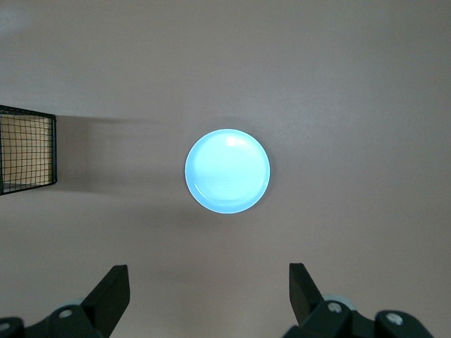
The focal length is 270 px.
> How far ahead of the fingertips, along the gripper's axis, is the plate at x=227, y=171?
Estimated 44.6 cm.
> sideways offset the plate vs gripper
It comes to 1.5 cm to the right.
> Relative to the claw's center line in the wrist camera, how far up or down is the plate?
The plate is 0.5 cm up.
